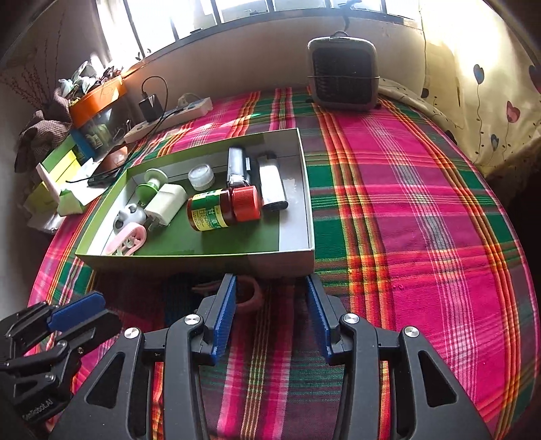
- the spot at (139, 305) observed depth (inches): 5.7
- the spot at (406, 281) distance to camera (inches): 4.7
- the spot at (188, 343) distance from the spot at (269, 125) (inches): 12.0
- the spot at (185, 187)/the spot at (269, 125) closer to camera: spot at (185, 187)
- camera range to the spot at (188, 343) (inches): 2.5
